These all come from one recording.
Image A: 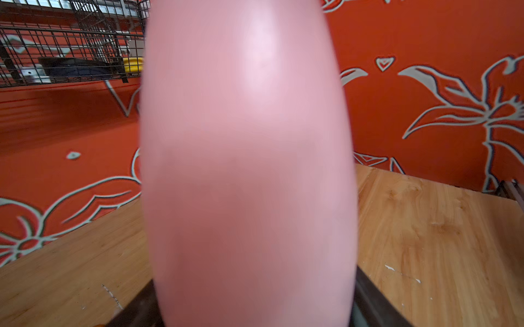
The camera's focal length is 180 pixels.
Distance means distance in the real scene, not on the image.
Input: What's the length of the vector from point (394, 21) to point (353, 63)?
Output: 11.3 cm
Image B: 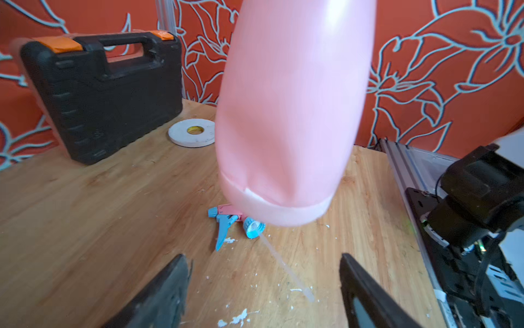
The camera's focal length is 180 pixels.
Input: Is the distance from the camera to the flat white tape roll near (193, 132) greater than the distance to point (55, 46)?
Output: yes
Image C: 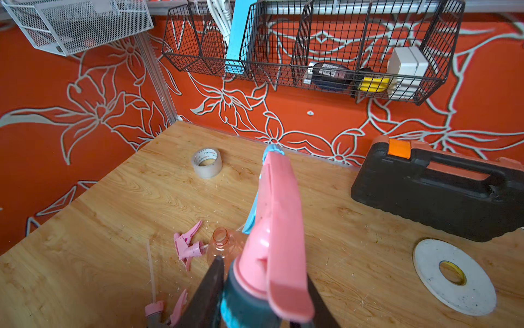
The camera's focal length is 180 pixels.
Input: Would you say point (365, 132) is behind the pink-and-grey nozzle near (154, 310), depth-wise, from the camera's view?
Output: yes
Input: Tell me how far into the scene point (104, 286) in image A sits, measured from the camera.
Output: 27.1 cm
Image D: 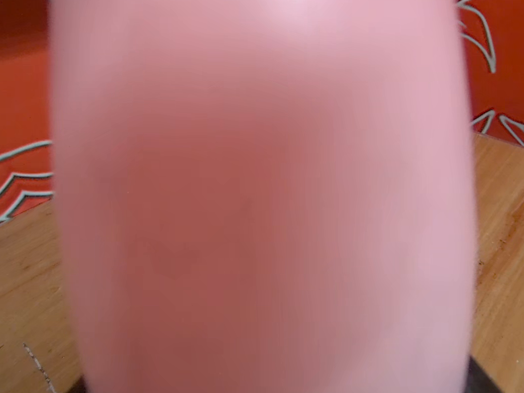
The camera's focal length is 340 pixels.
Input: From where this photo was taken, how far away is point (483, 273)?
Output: 30.9 cm
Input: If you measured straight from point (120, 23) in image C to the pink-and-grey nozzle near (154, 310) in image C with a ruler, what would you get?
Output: 63.2 cm
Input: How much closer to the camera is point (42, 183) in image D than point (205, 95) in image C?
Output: 26.5 cm
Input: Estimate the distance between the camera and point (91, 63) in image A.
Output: 27.7 cm
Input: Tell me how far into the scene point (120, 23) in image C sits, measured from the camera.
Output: 48.0 cm
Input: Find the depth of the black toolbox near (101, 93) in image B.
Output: 31.3 cm
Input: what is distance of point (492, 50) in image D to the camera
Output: 46.6 cm
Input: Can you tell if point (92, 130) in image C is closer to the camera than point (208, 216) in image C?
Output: no
